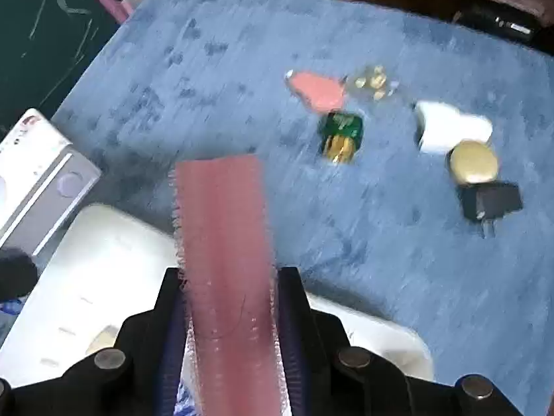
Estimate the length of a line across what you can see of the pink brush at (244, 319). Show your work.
Real size ≈ 2.2 cm
Endpoints: (191, 325), (273, 316)
Size in the image = √((273 − 191)² + (325 − 316)²) = 82 px
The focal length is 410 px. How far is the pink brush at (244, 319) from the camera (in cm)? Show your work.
Distance from the camera = focal length × real size / size in the image = 410 × 2.2 / 82 = 11.0 cm
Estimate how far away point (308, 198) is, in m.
0.39
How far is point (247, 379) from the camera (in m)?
0.11
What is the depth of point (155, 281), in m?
0.38
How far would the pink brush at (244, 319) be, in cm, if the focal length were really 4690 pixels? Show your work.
Distance from the camera = focal length × real size / size in the image = 4690 × 2.2 / 82 = 125.8 cm
